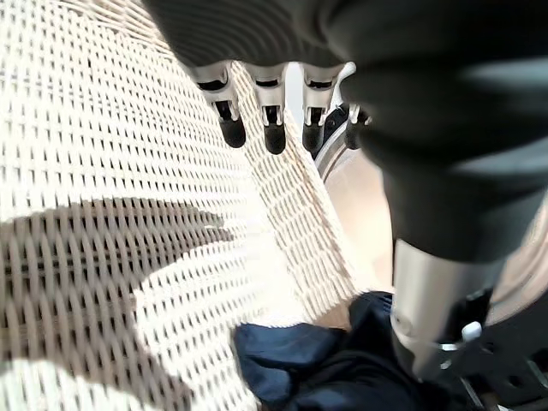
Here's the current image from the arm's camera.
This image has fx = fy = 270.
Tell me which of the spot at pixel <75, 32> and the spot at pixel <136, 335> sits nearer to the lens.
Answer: The spot at pixel <136, 335>.
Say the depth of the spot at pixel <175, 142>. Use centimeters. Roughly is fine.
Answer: 22 cm.
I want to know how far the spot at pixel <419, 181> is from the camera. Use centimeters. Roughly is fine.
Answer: 5 cm.
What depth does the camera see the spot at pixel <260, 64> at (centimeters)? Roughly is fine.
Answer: 8 cm.
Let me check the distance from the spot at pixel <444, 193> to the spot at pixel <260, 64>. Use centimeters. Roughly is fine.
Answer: 6 cm.
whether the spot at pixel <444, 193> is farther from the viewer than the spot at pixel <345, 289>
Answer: No.
